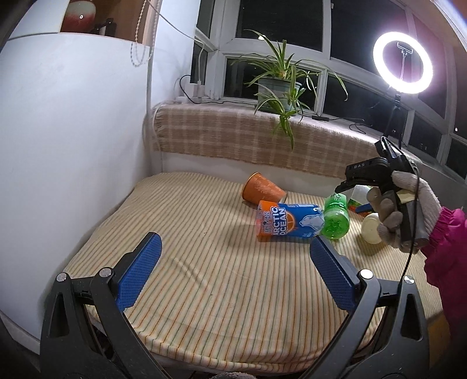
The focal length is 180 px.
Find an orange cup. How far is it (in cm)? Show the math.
Location: (262, 189)
Edges: (254, 206), (272, 182)
Apparent size = √((272 − 254)² + (206 − 182)²) = 30 px
Physical size ≈ 6.5 cm
Distance from the camera = focal length × physical size ÷ apparent size = 180 × 6.5 ÷ 30 = 39.0 cm
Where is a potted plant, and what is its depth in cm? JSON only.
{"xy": [280, 84], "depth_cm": 47.3}
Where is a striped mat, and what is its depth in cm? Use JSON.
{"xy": [204, 277], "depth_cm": 23.4}
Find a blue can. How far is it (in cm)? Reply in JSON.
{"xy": [289, 224], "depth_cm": 29.2}
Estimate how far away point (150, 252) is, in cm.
9.2
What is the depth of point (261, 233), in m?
0.30
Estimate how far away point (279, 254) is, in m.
0.28
